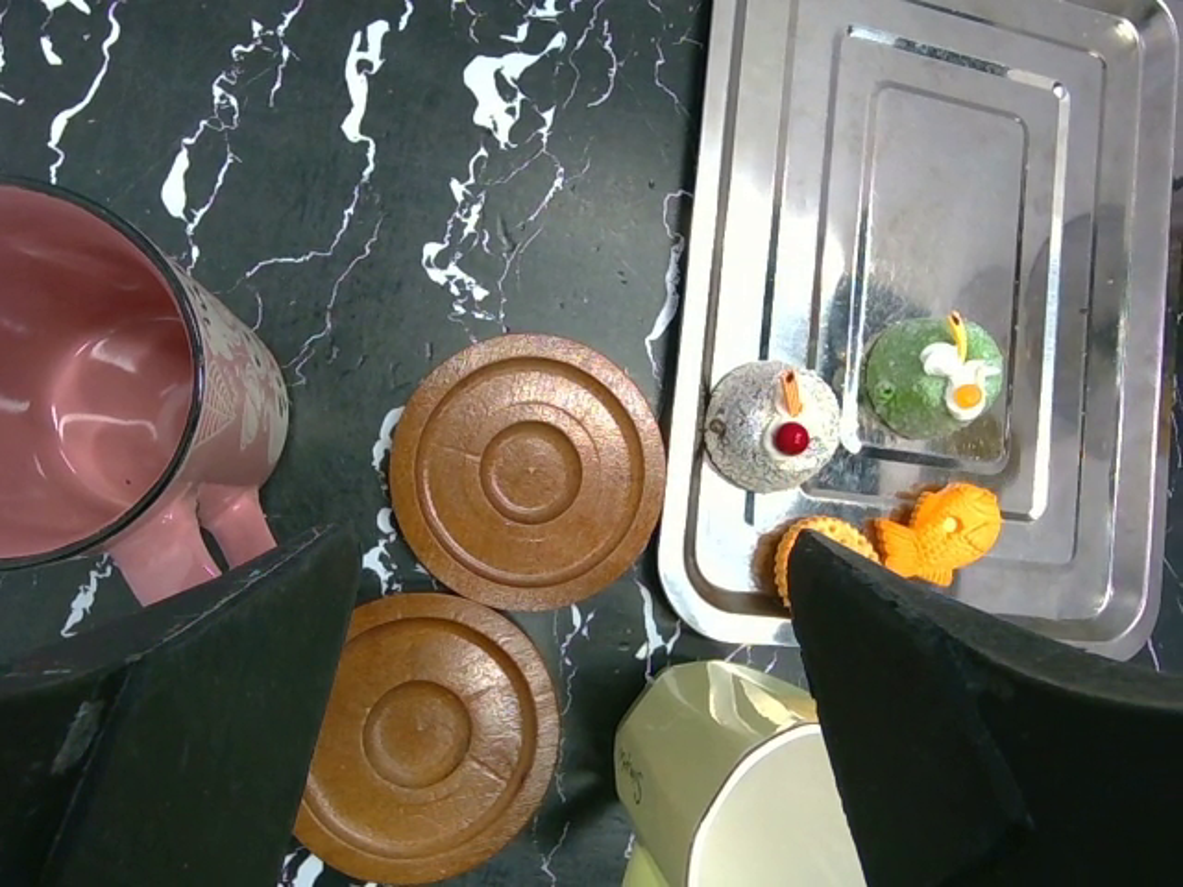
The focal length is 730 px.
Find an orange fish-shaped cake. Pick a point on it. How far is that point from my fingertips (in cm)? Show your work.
Where the fingertips would meet: at (568, 541), depth ~ 14.9 cm
Orange fish-shaped cake: at (954, 525), depth ~ 31.5 cm
Ahead = object depth - fingertip depth = 31.5 - 14.9 = 16.6 cm
Right of the fingertips ~ 16.7 cm
Down from the fingertips ~ 1.5 cm
Distance = sqrt(ahead**2 + right**2 + down**2) = sqrt(16.6**2 + 16.7**2 + 1.5**2) = 23.6 cm
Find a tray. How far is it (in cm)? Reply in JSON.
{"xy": [910, 157], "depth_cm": 33.9}
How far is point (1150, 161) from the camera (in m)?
0.36
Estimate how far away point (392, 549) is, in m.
0.28
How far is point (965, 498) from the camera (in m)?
0.32
